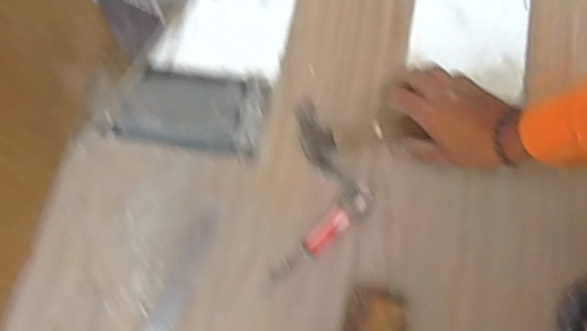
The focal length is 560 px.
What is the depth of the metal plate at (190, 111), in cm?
72.0
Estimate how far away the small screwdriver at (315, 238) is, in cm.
63.5
